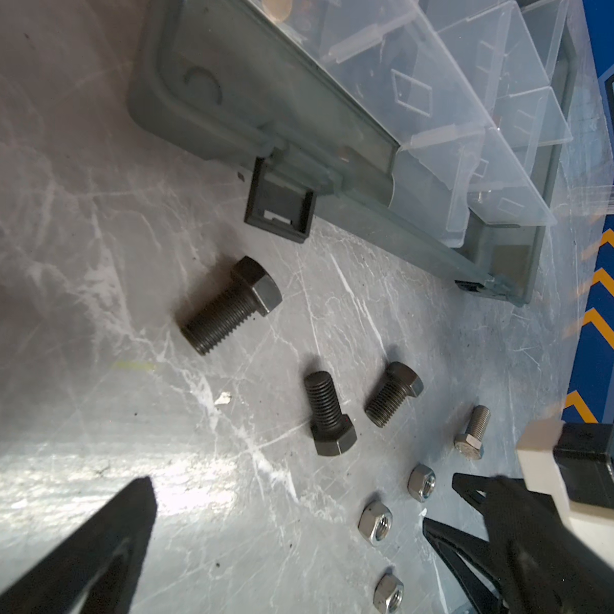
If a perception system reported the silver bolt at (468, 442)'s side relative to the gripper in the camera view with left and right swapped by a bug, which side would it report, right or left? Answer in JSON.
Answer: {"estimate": "left"}
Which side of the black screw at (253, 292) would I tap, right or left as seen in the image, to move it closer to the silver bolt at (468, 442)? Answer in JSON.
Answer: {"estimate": "left"}
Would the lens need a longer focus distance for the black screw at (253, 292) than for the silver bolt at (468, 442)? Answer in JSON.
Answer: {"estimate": "no"}
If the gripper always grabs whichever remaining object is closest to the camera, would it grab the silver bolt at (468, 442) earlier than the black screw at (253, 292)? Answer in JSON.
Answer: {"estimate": "no"}
